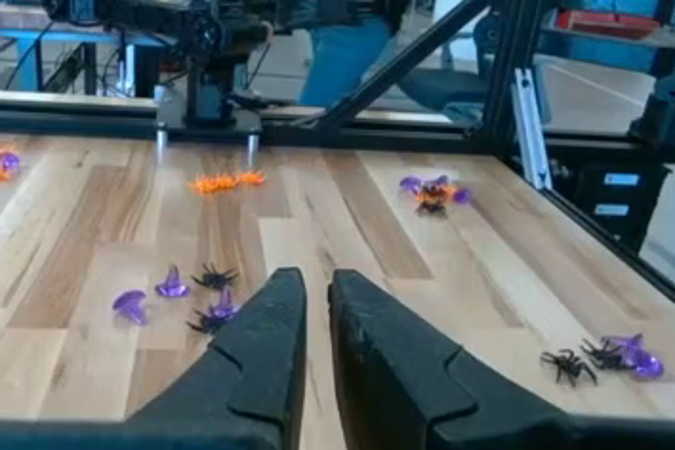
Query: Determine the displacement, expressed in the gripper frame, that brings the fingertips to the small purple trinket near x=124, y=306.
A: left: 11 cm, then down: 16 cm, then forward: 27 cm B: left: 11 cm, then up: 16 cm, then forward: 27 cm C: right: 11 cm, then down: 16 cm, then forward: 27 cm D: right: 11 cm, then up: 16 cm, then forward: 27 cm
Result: A
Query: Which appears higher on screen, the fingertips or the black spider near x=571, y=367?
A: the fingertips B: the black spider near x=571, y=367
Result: A
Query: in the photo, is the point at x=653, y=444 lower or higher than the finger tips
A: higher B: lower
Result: B
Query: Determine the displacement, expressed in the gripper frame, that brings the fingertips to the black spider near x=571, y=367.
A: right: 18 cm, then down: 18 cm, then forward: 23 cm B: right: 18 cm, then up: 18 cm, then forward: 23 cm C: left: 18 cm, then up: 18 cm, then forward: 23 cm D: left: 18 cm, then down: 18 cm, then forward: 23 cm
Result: A
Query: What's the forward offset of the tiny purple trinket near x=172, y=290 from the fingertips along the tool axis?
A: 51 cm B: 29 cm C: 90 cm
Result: B
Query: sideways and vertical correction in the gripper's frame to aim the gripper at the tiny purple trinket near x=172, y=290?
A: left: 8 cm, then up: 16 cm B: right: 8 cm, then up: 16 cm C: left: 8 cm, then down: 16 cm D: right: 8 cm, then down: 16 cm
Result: C
